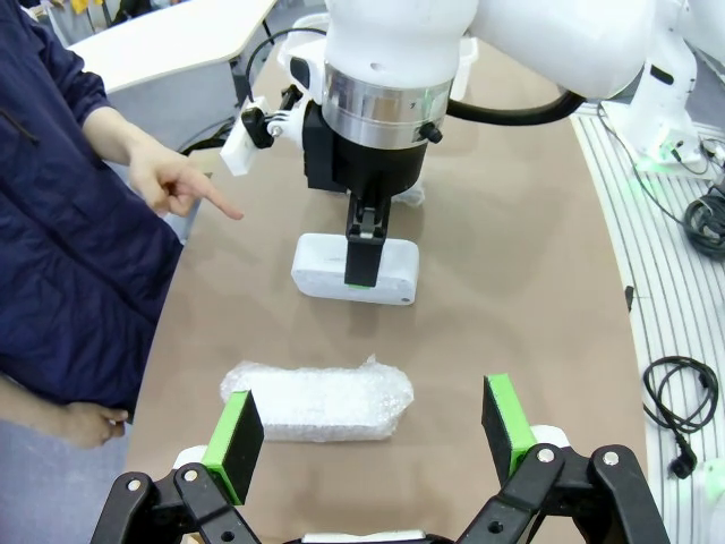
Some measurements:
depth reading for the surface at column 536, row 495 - 8 centimetres
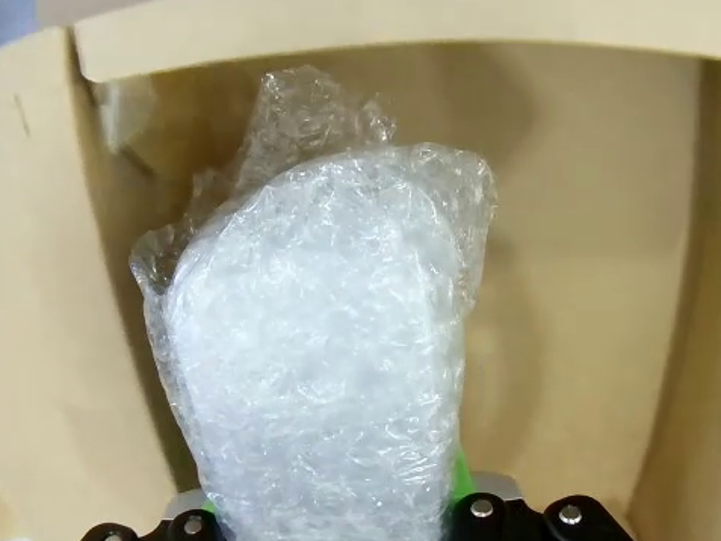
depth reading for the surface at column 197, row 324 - 9 centimetres
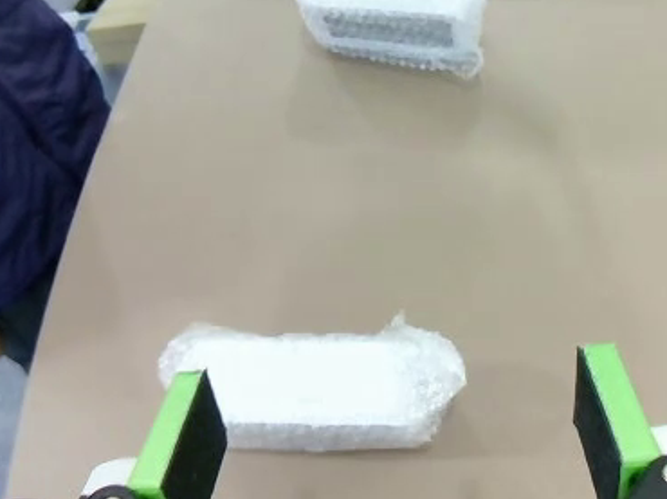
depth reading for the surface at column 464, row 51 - 50 centimetres
